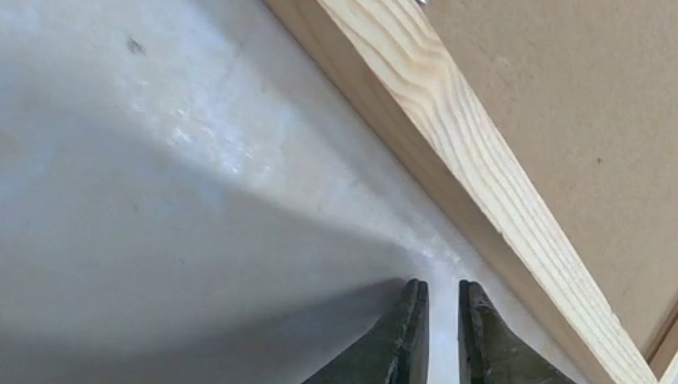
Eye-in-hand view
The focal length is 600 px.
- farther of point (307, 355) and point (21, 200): Point (307, 355).
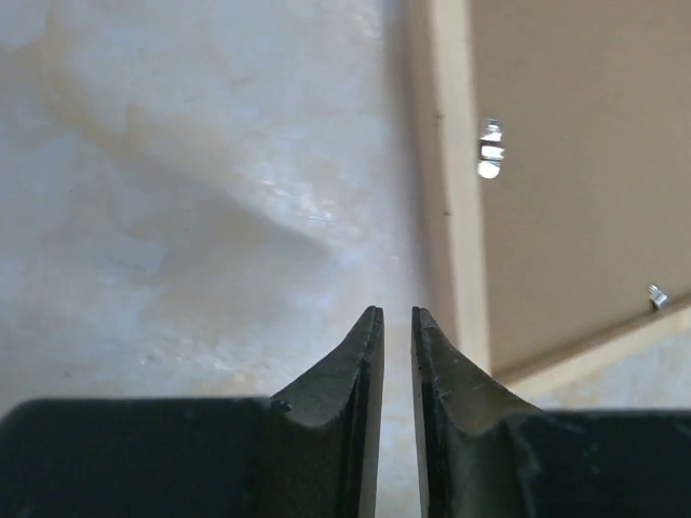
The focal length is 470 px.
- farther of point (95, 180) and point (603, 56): Point (603, 56).
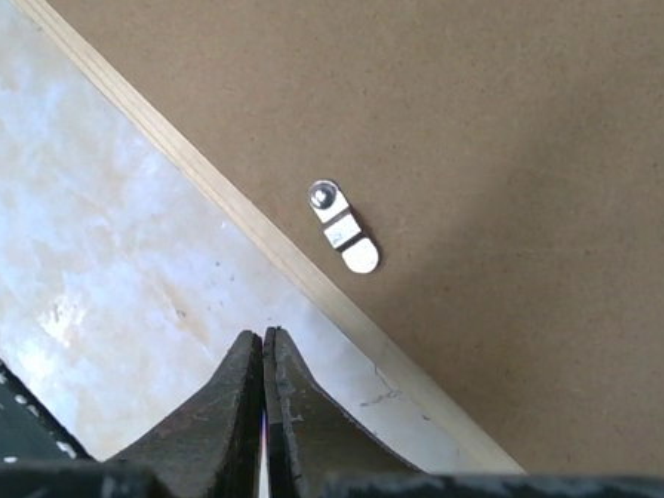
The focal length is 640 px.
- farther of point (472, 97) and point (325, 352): Point (325, 352).
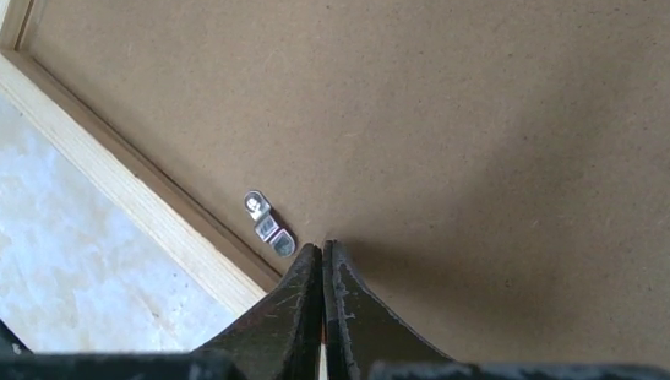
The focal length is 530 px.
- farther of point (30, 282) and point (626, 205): Point (30, 282).
